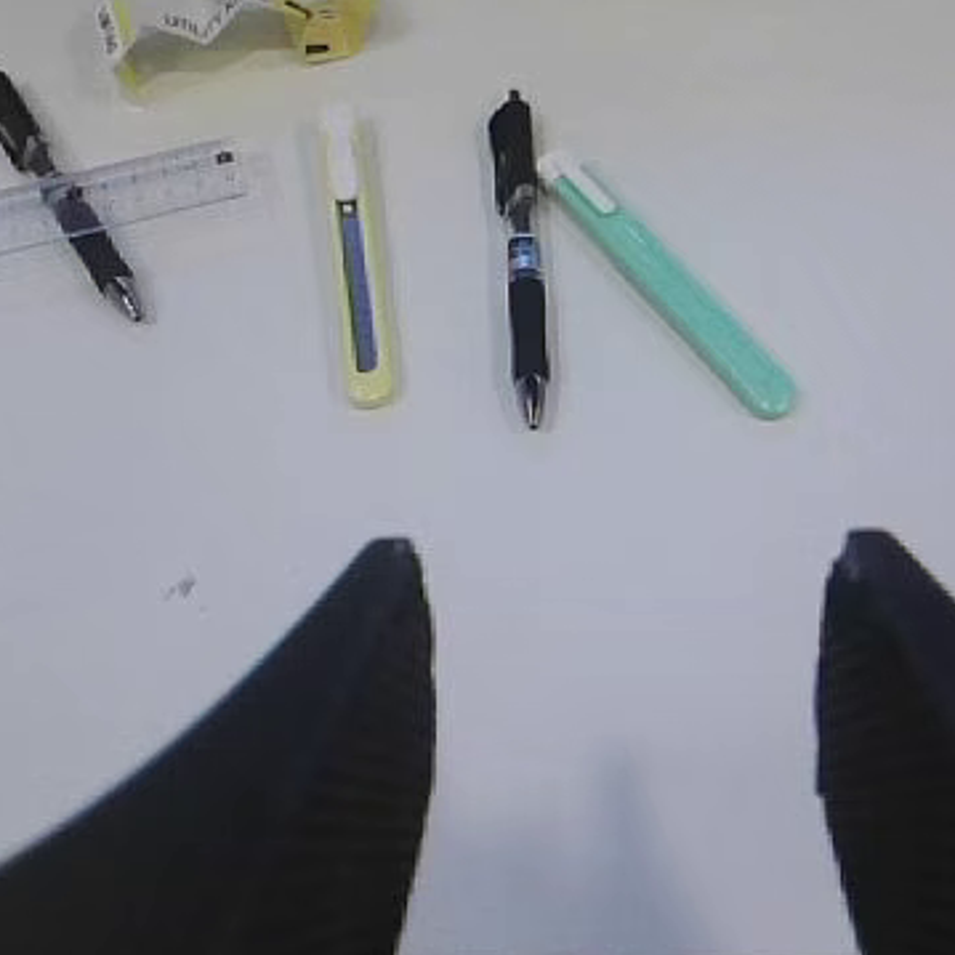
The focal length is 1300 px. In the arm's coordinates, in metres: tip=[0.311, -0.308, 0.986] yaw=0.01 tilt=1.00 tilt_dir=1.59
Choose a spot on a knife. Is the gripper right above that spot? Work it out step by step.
Knife: at (363, 259)
Where the gripper would land: (614, 918)
Error right in the image ≈ -0.081 m
Error up in the image ≈ 0.199 m
Image right, in the arm's axes = (cos(yaw), sin(yaw)) = (cos(0.01), sin(0.01)) = (1.000, 0.010)
Image up, in the arm's axes = (-sin(yaw), cos(yaw)) = (-0.010, 1.000)
Move = error right · image right + error up · image up = -0.081 · (1.000, 0.010) + 0.199 · (-0.010, 1.000) = (-0.083, 0.198) m
Goal = tip + move = (0.311, -0.308) + (-0.083, 0.198) = (0.228, -0.110) m
Length of the move = √((-0.083)² + 0.198²) = 0.215 m
Lined up (within 0.02 m)? 0.215 ≥ 0.02, so no
